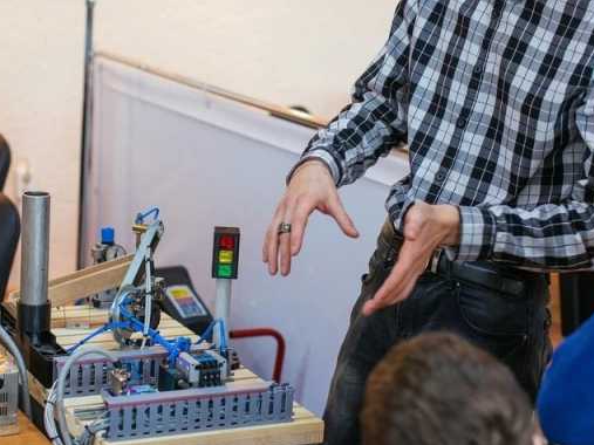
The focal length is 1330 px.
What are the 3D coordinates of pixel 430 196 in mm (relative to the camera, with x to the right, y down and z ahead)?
(209, -41, 2098)

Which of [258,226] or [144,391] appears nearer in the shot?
[144,391]

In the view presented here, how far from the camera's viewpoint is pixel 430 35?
2.13 meters

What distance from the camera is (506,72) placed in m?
2.01

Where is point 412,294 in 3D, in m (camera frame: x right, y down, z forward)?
(0.18, 0.11, 2.04)

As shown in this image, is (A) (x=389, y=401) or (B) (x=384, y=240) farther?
(B) (x=384, y=240)

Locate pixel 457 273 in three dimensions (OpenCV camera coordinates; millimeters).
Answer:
(240, 76, 2006)

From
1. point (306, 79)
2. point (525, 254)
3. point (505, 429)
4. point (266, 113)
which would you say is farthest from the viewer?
point (306, 79)

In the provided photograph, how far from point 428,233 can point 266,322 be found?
183cm

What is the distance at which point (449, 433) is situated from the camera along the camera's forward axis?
1203 millimetres

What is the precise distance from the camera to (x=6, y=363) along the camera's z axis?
80.9 inches

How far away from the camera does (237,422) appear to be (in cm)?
203

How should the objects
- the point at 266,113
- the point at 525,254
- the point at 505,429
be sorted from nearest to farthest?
the point at 505,429 → the point at 525,254 → the point at 266,113

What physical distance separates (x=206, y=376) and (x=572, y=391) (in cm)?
78

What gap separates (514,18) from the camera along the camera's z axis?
2.02 meters

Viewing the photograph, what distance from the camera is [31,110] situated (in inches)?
193

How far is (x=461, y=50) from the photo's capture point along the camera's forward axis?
82.0 inches

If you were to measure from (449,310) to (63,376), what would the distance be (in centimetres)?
59

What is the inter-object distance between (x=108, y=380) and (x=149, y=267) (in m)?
0.24

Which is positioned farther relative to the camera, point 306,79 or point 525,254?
point 306,79

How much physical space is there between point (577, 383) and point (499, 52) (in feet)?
2.52

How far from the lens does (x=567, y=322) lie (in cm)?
371

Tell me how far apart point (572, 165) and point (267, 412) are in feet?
1.95
